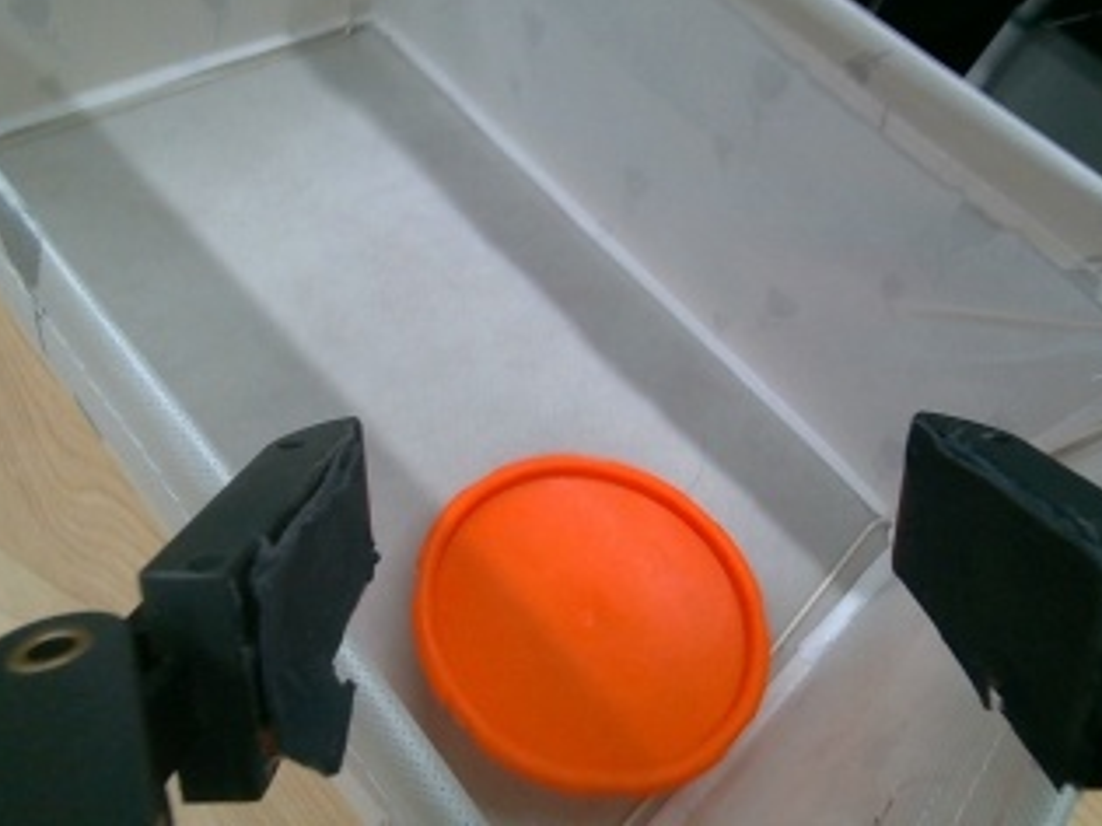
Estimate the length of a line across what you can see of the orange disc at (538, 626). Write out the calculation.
Physical size ≈ 13.8 cm
Endpoints: (414, 626), (767, 626)
Apparent size = 767 − 414 = 353 px
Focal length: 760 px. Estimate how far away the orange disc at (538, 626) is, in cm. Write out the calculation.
Depth = focal length × physical size / apparent size = 760 × 13.8 / 353 = 29.7 cm
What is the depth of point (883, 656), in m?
0.284
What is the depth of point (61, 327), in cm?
15.7
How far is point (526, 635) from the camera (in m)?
0.289
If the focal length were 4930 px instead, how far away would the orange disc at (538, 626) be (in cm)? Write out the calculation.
Depth = focal length × physical size / apparent size = 4930 × 13.8 / 353 = 192.7 cm
